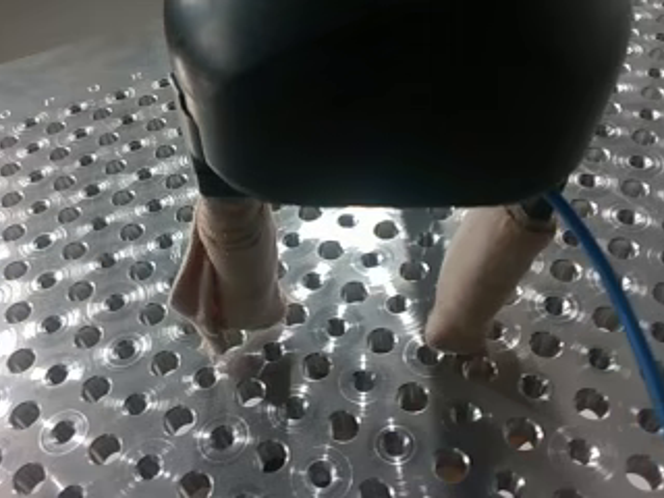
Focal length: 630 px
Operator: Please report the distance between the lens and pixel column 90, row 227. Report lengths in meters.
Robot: Around 0.226 meters.
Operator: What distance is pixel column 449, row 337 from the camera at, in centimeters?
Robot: It's roughly 16.8 centimeters from the lens.
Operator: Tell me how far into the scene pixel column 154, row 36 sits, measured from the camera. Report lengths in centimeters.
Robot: Its depth is about 31.8 centimeters.
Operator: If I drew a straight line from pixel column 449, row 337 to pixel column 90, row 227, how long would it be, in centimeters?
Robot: About 13.5 centimeters.
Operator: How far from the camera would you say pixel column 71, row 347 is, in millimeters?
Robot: 190 millimeters from the camera.
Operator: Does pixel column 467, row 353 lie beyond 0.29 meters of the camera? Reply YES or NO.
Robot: NO
